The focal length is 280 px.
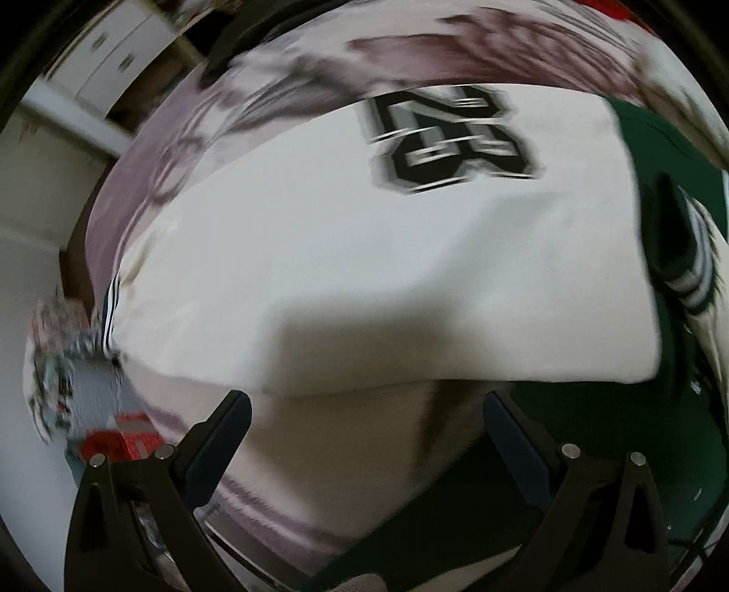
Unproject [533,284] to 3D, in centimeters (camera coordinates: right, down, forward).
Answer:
(8.0, -1.3, 11.8)

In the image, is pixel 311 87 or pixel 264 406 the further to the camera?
pixel 311 87

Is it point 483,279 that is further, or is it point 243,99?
point 243,99

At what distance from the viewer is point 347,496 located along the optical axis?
0.141 metres

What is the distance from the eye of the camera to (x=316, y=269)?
5.62 inches

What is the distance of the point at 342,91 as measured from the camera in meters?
0.214

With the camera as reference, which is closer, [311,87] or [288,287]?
[288,287]

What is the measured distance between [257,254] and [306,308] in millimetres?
48

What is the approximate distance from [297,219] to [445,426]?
0.460 feet

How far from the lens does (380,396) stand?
0.148 m

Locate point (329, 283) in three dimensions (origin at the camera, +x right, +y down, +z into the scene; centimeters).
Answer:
(-2.0, -1.4, 14.1)

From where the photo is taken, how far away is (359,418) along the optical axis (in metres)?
0.149

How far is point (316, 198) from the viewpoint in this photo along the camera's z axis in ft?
0.485

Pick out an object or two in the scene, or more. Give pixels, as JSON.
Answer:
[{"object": "black block number", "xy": [425, 167]}]

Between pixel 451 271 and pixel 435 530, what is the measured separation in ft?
0.468

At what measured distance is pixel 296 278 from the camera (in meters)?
0.145

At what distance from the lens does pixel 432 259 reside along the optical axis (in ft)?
0.427
